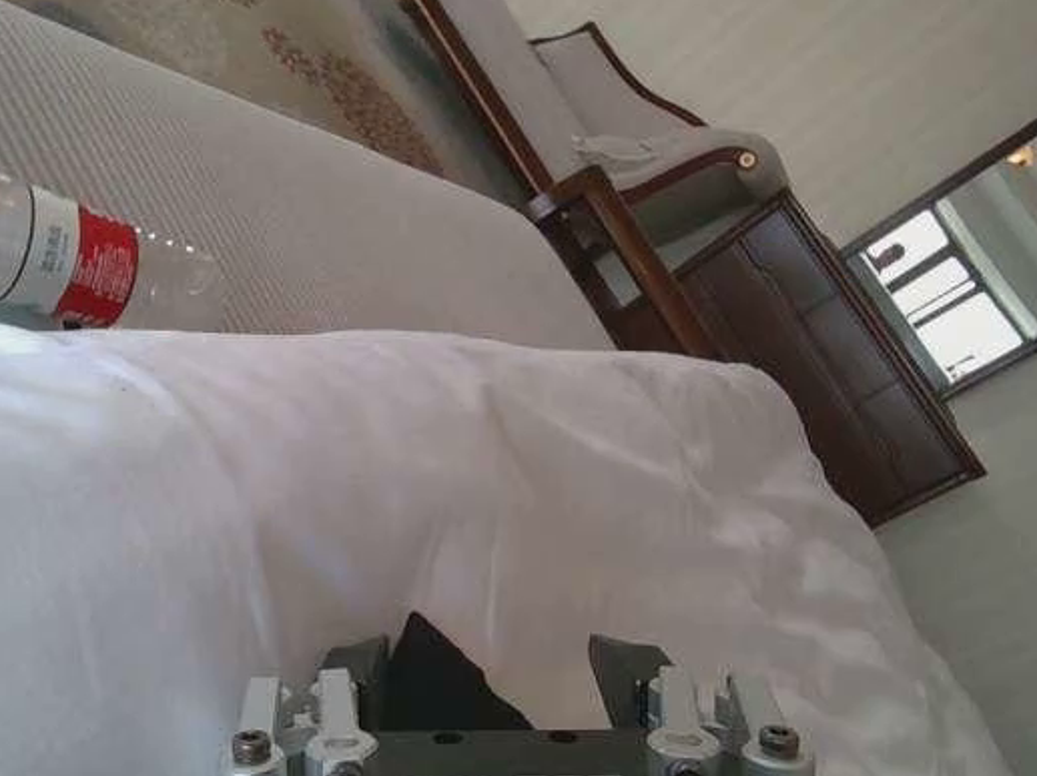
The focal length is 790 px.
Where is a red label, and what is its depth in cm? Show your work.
Position in the image: (107, 265)
Edge pixels: (74, 264), (134, 278)
Size in the image = sqrt((134 - 74)**2 + (278 - 264)**2) = 62 px
True size ~ 3.1 cm
Depth = focal length * true size / size in the image = 790 * 3.1 / 62 = 39.5 cm
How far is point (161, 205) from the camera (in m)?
0.602
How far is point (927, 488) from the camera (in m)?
2.624
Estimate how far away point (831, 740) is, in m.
0.568
